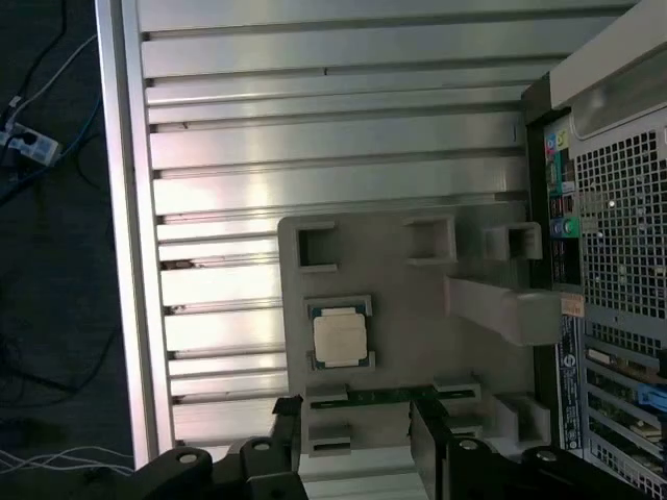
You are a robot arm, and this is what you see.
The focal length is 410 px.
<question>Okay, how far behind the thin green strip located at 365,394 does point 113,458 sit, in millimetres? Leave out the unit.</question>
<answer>817</answer>
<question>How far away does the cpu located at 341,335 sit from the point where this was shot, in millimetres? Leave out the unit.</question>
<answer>341</answer>
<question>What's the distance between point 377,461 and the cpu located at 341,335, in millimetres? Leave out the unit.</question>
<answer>126</answer>
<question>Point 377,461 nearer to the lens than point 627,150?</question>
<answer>no</answer>
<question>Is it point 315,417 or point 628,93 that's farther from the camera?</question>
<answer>point 315,417</answer>
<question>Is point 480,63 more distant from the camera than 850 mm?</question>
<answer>no</answer>
